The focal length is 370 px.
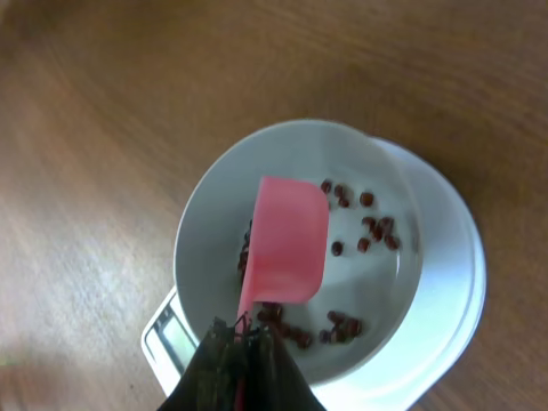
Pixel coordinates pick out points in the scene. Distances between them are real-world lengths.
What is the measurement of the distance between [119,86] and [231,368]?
0.428 metres

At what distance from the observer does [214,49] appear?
0.362m

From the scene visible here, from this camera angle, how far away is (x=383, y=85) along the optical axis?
10.47 inches

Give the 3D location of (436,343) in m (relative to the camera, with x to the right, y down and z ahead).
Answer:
(0.074, 0.063, 0.172)

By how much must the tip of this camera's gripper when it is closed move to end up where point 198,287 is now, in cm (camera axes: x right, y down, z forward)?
(-3.4, 0.9, 10.0)

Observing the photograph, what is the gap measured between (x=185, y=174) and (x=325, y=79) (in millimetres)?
144

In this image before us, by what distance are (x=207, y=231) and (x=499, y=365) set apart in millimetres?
164

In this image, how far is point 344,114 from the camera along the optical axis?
0.897ft

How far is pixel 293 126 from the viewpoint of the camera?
0.183 metres

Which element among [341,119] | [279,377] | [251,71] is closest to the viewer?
[279,377]

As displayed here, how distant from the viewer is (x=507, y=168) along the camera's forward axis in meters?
0.215

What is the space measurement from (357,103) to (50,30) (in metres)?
0.543

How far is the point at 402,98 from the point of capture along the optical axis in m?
0.256

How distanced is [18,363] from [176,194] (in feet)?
0.816

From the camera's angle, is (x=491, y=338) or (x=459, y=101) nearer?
(x=491, y=338)

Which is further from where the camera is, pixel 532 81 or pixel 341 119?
pixel 341 119

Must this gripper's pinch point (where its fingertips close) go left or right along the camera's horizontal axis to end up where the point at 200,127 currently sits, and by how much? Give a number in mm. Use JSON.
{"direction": "left", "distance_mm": 62}

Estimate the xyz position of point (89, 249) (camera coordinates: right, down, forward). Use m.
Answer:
(-0.185, 0.044, 0.361)

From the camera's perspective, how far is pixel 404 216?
174 mm

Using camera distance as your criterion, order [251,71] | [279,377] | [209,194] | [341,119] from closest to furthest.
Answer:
[279,377], [209,194], [341,119], [251,71]

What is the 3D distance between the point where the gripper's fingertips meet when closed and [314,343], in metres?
0.105

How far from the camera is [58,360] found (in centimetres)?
33.5

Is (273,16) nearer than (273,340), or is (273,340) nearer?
(273,340)

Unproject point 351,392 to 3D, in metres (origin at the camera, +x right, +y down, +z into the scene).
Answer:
(0.038, 0.092, 0.185)

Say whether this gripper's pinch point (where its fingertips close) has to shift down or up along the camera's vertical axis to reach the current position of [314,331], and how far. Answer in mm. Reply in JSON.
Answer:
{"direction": "down", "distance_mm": 30}

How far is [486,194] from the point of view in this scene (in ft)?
0.708

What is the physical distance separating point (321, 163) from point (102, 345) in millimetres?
255
